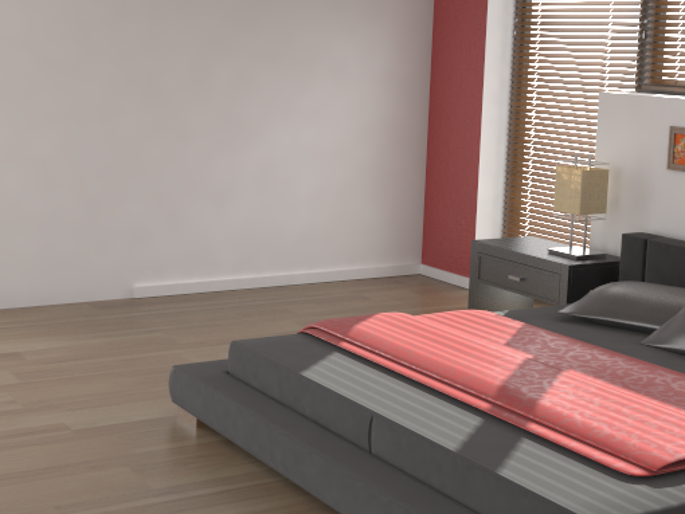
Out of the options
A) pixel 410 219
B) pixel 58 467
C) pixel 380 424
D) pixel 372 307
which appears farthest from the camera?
pixel 410 219

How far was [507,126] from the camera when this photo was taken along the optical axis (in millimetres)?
6902

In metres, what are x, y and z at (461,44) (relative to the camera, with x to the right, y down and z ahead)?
(0.69, -1.24, 6.90)

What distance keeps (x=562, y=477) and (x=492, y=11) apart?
4066 mm

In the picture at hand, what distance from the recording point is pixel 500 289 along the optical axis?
6.18m

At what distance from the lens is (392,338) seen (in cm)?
426

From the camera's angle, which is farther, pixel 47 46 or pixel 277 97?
pixel 277 97

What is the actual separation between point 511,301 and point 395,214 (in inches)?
47.6

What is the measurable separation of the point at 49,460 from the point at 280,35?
130 inches

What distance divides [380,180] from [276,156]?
2.44 feet

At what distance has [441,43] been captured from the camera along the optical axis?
7.05 m

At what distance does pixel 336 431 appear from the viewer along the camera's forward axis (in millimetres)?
3773

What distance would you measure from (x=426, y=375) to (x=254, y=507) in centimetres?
72

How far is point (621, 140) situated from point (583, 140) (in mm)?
626

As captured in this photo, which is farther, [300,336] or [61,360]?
[61,360]

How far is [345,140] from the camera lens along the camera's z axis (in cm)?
691

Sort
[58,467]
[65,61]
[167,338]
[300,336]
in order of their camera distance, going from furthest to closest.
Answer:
[65,61], [167,338], [300,336], [58,467]

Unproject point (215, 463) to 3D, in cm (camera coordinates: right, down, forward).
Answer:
(-42, 68, 399)

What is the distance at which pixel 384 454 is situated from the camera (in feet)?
11.7

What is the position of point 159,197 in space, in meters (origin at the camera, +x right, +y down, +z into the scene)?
(-0.98, -0.32, 6.33)

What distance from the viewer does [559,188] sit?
573 cm

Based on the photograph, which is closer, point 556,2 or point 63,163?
point 63,163

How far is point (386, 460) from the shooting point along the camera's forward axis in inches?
140
